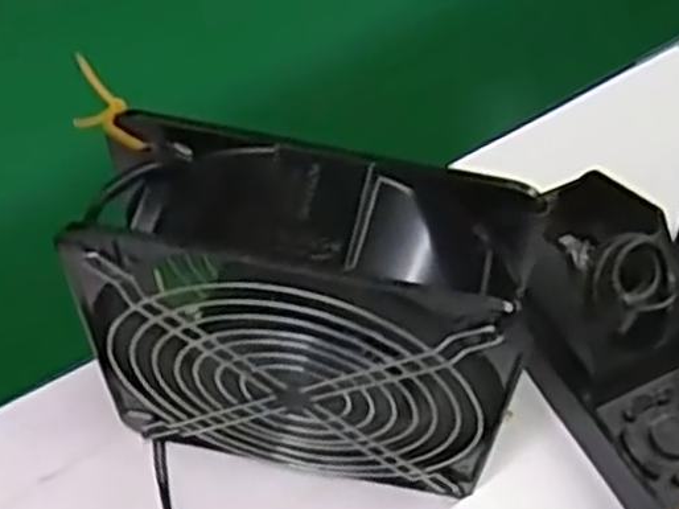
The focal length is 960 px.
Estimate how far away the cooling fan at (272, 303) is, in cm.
36.1
